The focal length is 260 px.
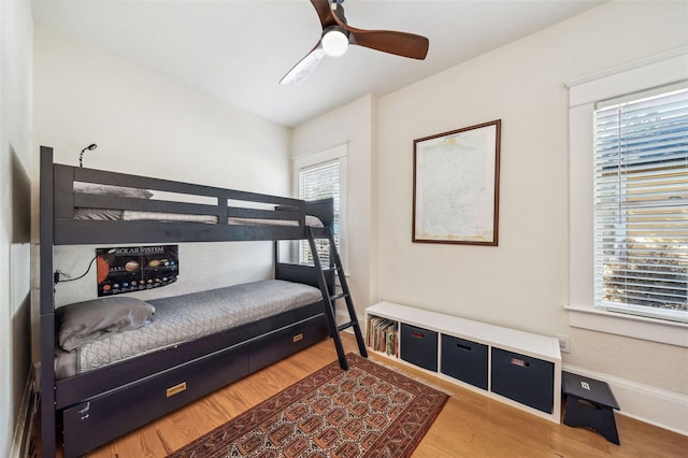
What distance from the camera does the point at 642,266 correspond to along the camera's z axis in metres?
1.61

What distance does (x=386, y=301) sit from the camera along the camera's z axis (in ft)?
9.33

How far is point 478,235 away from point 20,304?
3170 millimetres

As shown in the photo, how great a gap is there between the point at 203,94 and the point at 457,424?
12.1 feet

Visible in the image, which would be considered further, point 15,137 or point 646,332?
point 646,332

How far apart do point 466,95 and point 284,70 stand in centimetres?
169

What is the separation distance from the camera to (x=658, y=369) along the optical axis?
1.57m

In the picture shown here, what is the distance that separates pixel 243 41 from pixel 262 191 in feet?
5.58

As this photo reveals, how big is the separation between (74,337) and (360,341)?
1.99 m

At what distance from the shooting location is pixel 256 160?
332 cm

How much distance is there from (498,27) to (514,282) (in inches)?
76.6

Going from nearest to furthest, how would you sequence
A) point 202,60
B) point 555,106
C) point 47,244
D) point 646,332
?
1. point 47,244
2. point 646,332
3. point 555,106
4. point 202,60

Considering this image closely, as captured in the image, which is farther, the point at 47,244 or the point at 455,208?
the point at 455,208

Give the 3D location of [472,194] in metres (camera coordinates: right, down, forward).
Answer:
(1.13, -0.31, 2.26)

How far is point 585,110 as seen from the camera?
5.80 ft

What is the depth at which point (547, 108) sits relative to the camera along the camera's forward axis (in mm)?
1919

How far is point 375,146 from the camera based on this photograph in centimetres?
290

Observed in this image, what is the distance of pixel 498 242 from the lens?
213 centimetres

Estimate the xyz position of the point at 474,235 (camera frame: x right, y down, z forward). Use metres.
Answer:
(1.14, 0.06, 2.25)

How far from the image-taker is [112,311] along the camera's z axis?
1563 millimetres

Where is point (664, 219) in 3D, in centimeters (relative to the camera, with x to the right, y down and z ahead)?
(193, -5, 154)

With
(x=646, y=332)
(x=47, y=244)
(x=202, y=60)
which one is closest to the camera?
(x=47, y=244)

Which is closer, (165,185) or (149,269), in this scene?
(165,185)
